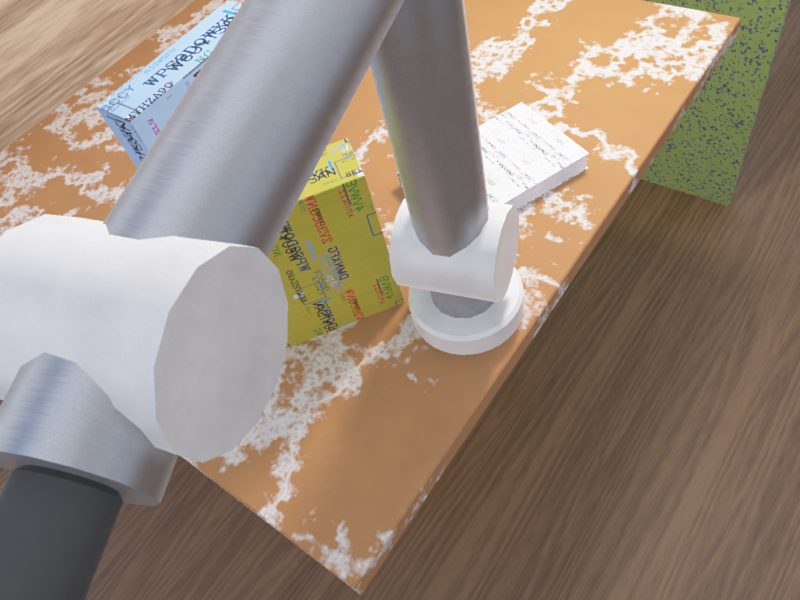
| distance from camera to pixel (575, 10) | 104 centimetres |
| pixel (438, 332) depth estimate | 69 centimetres |
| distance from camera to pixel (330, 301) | 72 centimetres |
